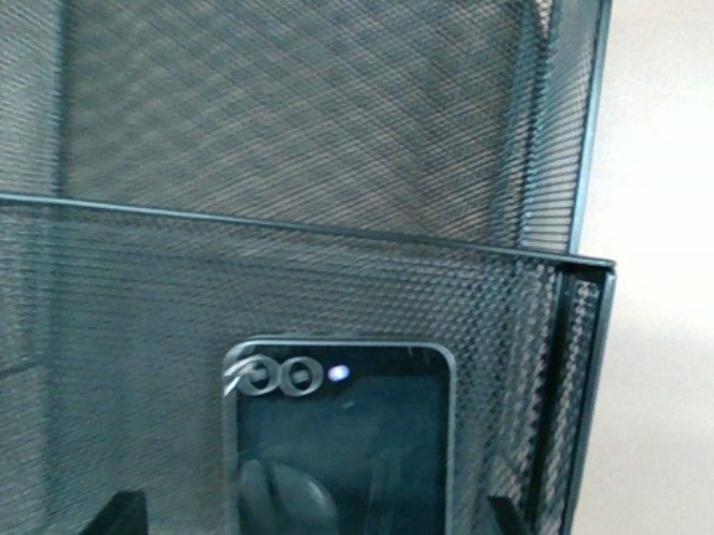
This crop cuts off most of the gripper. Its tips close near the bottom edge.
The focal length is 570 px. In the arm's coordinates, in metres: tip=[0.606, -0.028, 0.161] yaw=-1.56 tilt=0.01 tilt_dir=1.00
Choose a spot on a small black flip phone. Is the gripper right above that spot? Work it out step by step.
Small black flip phone: at (339, 462)
Where the gripper would land: (323, 478)
Gap right in the image ~ 0.005 m
Gap up in the image ~ 0.006 m
Image right, in the arm's axes = (cos(yaw), sin(yaw)) = (cos(-1.56), sin(-1.56)) = (0.011, -1.000)
Image up, in the arm's axes = (-sin(yaw), cos(yaw)) = (1.000, 0.011)
Move = gap right * image right + gap up * image up = 0.005 * (0.011, -1.000) + 0.006 * (1.000, 0.011) = (0.006, -0.005) m
New position = tip + move = (0.606, -0.028) + (0.006, -0.005) = (0.612, -0.033) m
Length of the move = sqrt(0.006**2 + (-0.005)**2) = 0.008 m
Lined up (within 0.02 m)? 0.008 < 0.02, so yes
